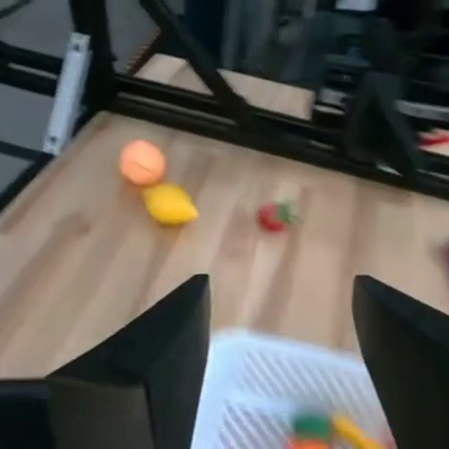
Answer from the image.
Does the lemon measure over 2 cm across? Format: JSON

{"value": true}

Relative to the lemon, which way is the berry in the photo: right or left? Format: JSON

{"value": "right"}

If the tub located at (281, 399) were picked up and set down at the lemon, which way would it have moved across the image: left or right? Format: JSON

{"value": "left"}

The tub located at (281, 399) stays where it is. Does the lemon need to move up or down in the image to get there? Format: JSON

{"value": "down"}

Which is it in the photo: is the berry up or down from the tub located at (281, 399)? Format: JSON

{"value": "up"}

